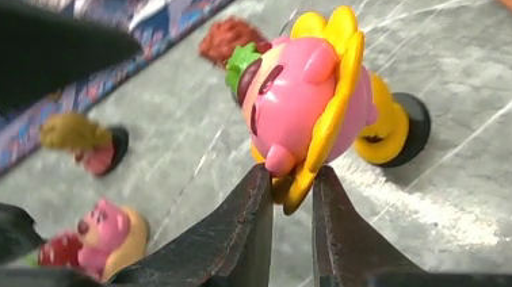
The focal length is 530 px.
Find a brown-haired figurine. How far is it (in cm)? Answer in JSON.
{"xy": [98, 146], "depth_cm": 41.2}
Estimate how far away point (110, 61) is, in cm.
20.2
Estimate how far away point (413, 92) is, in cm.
31.2
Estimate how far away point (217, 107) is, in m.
0.392
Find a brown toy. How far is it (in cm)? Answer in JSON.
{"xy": [229, 33], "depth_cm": 33.5}
